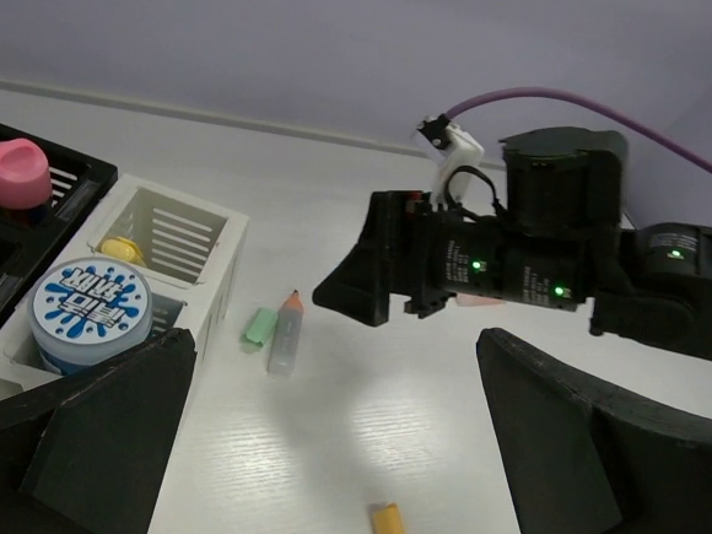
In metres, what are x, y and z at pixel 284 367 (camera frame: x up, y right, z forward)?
(-0.098, -0.070, 0.465)

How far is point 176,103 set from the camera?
2.236ft

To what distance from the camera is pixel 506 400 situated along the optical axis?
124 mm

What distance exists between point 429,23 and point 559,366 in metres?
0.658

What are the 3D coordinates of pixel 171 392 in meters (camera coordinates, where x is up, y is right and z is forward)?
(-0.035, -0.052, 0.133)

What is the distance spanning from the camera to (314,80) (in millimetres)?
694

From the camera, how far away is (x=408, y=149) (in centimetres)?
80.3

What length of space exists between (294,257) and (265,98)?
27.6 cm

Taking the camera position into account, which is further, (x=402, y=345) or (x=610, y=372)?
(x=610, y=372)

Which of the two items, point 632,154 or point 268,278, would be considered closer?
point 268,278

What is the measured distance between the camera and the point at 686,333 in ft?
0.889

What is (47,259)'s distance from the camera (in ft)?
1.048

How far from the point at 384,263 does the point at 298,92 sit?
17.57 inches

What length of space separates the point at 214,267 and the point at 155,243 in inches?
3.51

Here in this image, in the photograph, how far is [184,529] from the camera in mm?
354

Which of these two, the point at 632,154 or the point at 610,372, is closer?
the point at 610,372

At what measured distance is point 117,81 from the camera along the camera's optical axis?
2.104 feet

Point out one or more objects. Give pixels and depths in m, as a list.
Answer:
- box (203, 235): 0.406 m
- orange cap (388, 532): 0.389 m
- blue-lidded tub (90, 302): 0.271 m
